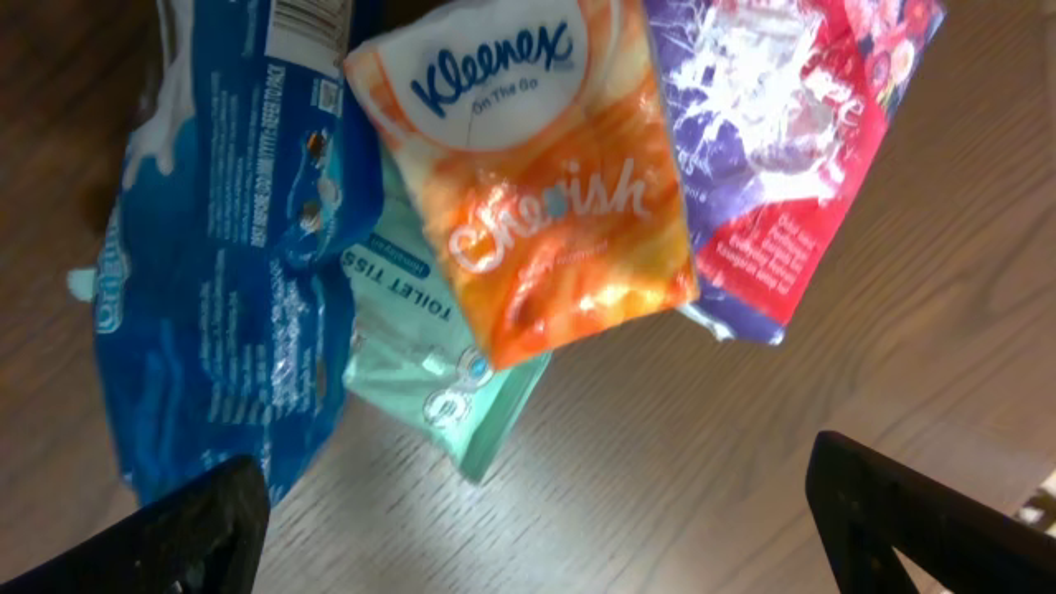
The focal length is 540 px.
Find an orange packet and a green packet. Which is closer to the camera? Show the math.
Orange packet: pixel (507, 93), depth ≈ 10.9 cm
Green packet: pixel (419, 372), depth ≈ 16.2 cm
Compare the depths: 10.9 < 16.2
Answer: orange packet
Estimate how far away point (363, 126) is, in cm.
12.2
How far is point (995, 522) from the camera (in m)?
0.063
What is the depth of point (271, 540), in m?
0.191
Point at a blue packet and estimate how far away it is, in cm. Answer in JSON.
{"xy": [251, 195], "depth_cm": 11.6}
